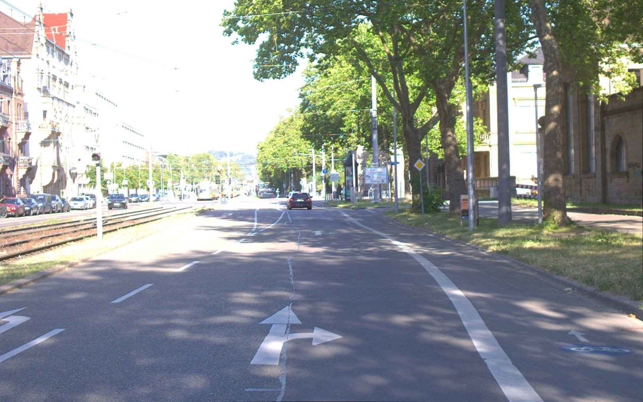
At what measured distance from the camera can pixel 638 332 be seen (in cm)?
1367

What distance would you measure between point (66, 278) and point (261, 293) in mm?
5078

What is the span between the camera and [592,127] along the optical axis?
6221cm

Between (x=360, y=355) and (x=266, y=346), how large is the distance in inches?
42.1

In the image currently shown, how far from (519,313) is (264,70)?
3374 centimetres

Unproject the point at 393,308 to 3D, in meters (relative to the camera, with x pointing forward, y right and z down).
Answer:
(15.73, 1.01, 1.51)

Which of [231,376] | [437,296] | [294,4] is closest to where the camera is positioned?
[231,376]

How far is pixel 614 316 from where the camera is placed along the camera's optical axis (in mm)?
15336

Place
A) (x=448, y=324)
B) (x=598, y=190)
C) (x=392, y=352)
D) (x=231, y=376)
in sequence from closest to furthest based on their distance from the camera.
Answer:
(x=231, y=376)
(x=392, y=352)
(x=448, y=324)
(x=598, y=190)

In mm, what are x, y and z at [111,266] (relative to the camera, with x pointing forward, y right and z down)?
(24400, -4429, 1477)

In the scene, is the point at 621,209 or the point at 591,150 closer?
the point at 621,209

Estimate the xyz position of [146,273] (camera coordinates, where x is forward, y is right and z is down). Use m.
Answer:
(22.32, -3.37, 1.49)

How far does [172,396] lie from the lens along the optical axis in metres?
8.94

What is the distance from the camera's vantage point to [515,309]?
1582cm

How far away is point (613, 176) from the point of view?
191 feet

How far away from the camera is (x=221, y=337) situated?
1264 cm

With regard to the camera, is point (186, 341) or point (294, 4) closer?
point (186, 341)

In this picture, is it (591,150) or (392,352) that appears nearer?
(392,352)

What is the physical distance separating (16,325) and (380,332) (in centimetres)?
438

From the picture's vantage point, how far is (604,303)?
1650cm

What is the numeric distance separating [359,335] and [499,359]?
2.18 meters

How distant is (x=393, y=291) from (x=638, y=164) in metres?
38.9

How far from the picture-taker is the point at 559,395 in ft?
30.3
